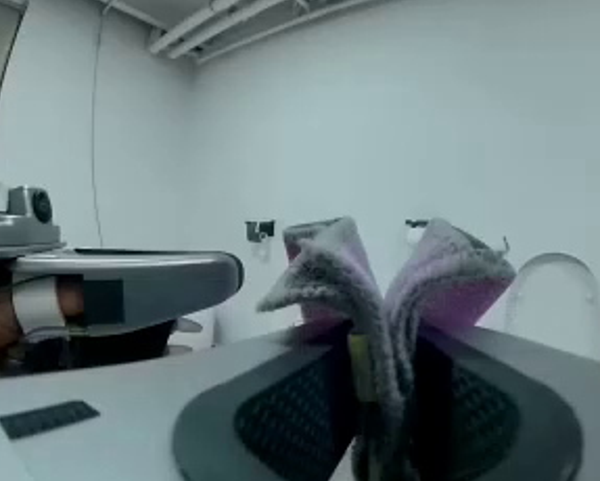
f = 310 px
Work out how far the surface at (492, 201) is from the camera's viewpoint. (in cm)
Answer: 126.7 cm
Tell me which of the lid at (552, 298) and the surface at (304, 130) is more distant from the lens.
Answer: the surface at (304, 130)
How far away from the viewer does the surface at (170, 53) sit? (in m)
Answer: 2.435 m
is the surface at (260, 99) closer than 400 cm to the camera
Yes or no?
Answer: yes
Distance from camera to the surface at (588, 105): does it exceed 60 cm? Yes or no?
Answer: yes
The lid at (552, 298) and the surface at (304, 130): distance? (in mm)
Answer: 1639 mm
